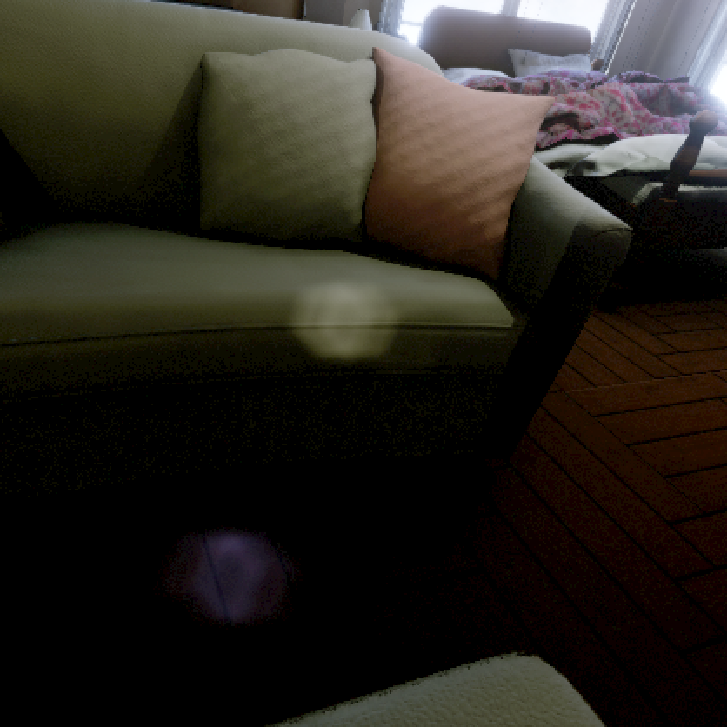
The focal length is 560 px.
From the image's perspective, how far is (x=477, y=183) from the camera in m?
1.33

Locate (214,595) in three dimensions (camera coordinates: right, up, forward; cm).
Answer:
(-29, -46, 103)

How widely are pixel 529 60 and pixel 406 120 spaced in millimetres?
3459

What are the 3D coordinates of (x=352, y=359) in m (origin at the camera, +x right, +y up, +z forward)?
(-0.03, 0.00, 1.14)

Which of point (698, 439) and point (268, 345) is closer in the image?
point (268, 345)

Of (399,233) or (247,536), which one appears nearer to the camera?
(247,536)

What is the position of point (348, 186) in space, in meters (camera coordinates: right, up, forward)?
(-0.04, 0.39, 1.31)

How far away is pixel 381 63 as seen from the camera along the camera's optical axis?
1.40 meters

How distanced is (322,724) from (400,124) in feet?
4.04

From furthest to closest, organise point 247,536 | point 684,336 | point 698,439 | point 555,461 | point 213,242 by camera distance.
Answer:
point 684,336
point 698,439
point 555,461
point 213,242
point 247,536

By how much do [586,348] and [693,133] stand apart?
0.82 m

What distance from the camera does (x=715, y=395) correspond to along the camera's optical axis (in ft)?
7.01

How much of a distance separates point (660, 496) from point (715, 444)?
0.42 metres

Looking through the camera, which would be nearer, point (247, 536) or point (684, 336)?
point (247, 536)

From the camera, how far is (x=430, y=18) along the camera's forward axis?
13.0 ft

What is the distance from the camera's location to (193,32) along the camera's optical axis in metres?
1.27

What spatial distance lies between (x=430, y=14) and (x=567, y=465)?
3.42 meters

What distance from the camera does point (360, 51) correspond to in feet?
4.67

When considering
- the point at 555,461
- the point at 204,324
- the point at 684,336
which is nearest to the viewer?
the point at 204,324

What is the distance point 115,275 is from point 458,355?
0.71 metres

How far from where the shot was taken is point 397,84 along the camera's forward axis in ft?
4.55

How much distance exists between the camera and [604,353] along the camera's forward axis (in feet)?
7.44

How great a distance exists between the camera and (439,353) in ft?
3.92
